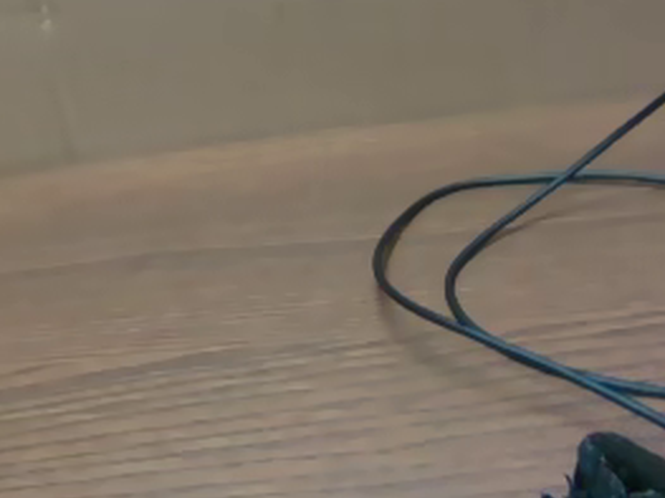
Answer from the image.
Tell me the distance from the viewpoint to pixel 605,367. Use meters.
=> Around 0.389 meters
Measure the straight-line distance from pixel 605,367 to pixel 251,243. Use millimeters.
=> Around 205 millimeters
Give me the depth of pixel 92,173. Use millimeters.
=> Around 610 millimeters
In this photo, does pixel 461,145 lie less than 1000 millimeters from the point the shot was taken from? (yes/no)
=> Yes
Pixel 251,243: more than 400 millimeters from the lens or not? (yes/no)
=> Yes
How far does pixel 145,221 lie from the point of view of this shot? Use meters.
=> Around 0.537 meters
